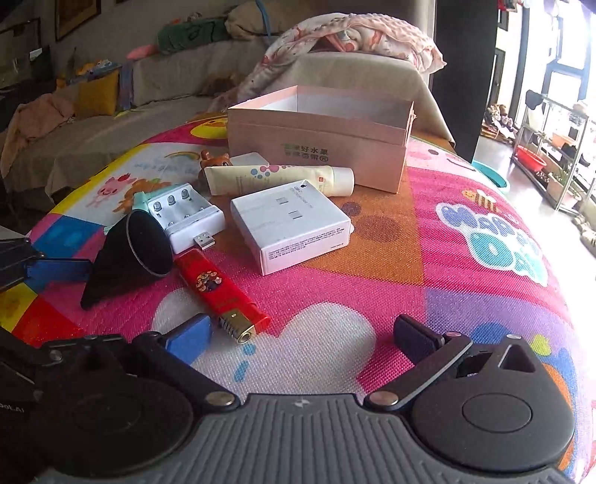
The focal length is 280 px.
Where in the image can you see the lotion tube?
(279, 178)

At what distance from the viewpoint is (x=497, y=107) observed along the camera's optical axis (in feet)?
7.910

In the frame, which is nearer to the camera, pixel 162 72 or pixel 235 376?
pixel 235 376

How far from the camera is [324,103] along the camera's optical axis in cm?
40.9

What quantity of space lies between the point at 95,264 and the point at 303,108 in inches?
15.65

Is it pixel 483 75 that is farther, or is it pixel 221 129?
pixel 483 75

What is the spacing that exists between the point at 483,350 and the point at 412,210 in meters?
0.189

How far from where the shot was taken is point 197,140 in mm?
384

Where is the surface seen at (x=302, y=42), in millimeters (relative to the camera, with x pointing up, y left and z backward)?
(438, -1, -460)

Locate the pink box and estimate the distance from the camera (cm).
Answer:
(320,137), 25.8 cm

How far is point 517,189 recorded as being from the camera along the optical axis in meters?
1.535

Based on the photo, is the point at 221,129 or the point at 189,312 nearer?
the point at 189,312

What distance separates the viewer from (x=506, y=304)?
15.6 cm

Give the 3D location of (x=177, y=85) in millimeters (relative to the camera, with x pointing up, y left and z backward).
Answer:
(821, 611, -1095)

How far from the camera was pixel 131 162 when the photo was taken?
33.3 centimetres

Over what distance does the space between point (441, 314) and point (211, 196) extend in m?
0.225

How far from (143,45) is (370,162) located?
161.1 centimetres

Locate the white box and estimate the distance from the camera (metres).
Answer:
[290,225], 0.183 metres

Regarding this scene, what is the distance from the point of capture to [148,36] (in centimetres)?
107.3

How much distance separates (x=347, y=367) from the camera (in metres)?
0.133
